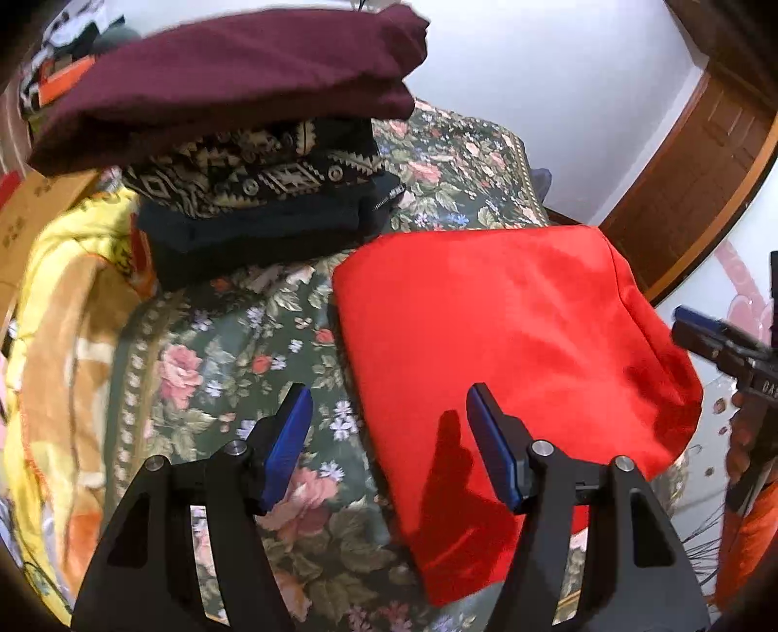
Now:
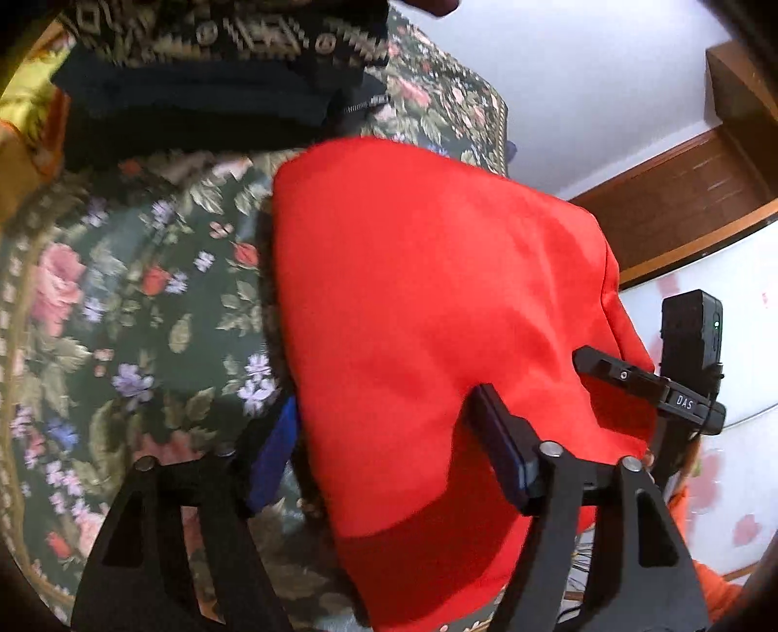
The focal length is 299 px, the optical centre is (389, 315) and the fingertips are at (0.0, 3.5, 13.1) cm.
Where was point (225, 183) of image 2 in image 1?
[298, 288]
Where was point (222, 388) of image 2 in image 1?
[319, 425]
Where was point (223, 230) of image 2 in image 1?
[305, 322]
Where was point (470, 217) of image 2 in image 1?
[472, 271]
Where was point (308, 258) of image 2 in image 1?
[361, 331]
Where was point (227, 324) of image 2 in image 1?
[319, 385]
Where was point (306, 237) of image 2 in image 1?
[357, 319]
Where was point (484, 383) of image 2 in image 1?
[477, 384]
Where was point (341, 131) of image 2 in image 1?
[374, 226]
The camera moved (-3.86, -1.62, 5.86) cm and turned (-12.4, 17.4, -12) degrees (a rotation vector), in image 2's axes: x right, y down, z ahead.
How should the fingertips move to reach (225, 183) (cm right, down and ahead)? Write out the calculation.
Match in image 1: (298, 288)
Lens distortion: too large to triangulate
Depth ≈ 16.9 cm
Right of the camera ≈ -11.3 cm
Down from the camera ≈ -9.1 cm
From the fingertips = (right, down, depth) - fingertips = (-11.3, -9.1, 16.9) - (0.0, 3.5, 13.1) = (-11.3, -12.6, 3.8) cm
Between the fingers? no
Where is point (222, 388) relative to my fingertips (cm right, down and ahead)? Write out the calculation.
Match in image 1: (319, 425)
Lens distortion: large, but it mostly cancels out here
With the camera's turn undone = (319, 425) rotated by (12.4, -17.4, 12) degrees = (202, 338)
Parallax in y = 338 - 388 = -50 px
Pixels from centre = 338 - 315 = 23 px
Depth = (focal length × move down - pixels from centre × move ahead) / parallax = (299 × (-1.62) - 23 × 5.86) / (-50) = (-484.38 - 134.78) / (-50) = -619.16 / (-50) = 12.4 cm
Right of the camera ≈ -8.0 cm
Down from the camera ≈ 3.5 cm
From the fingertips = (right, down, depth) - fingertips = (-8.0, 3.5, 12.4) - (0.0, 3.5, 13.1) = (-8.0, 0.0, -0.7) cm
Between the fingers? no
